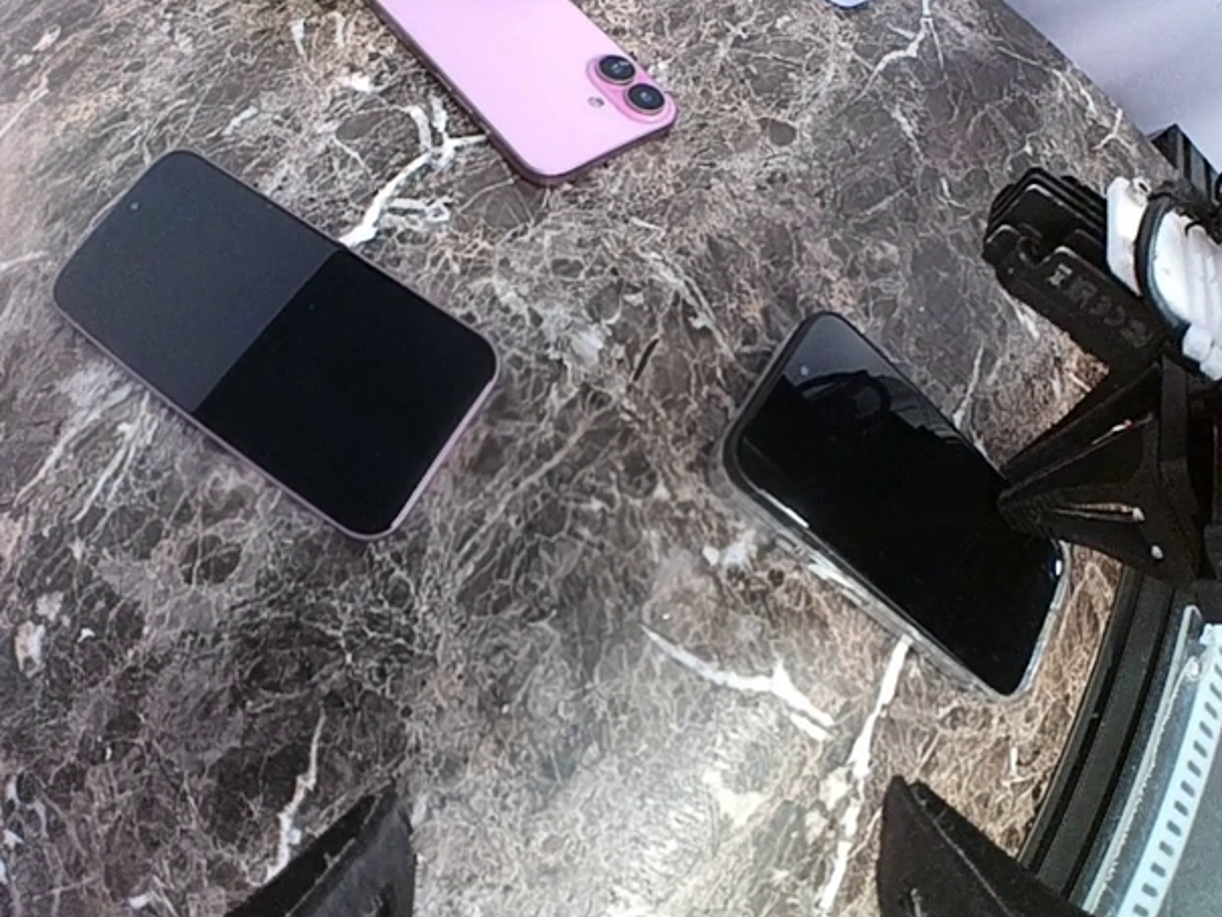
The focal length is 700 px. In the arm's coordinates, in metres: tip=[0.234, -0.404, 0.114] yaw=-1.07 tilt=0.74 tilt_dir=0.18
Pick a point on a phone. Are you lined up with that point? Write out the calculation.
Phone: pixel (286, 345)
Spot straight below the gripper: (547, 749)
Error right in the image ≈ -0.081 m
Error up in the image ≈ 0.112 m
Image right, in the arm's axes = (cos(yaw), sin(yaw)) = (cos(-1.07), sin(-1.07)) = (0.480, -0.877)
Image up, in the arm's axes = (-sin(yaw), cos(yaw)) = (0.877, 0.480)
Move = error right * image right + error up * image up = -0.081 * (0.480, -0.877) + 0.112 * (0.877, 0.480) = (0.059, 0.125) m
New position = tip + move = (0.234, -0.404) + (0.059, 0.125) = (0.293, -0.279) m
Length of the move = sqrt(0.059^2 + 0.125^2) = 0.138 m
Lined up (within 0.02 m)? 0.138 >= 0.02, so no
